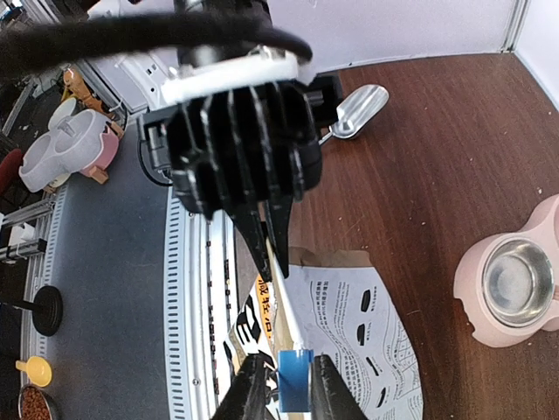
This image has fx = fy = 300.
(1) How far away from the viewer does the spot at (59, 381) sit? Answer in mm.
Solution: 404
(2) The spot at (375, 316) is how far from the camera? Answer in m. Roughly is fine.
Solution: 0.22
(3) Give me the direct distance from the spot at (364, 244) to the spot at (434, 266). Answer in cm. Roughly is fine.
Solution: 11
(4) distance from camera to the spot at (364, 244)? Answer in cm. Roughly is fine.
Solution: 41
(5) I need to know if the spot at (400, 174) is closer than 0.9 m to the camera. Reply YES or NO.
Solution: YES.
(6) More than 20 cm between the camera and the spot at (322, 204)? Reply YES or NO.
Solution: YES.
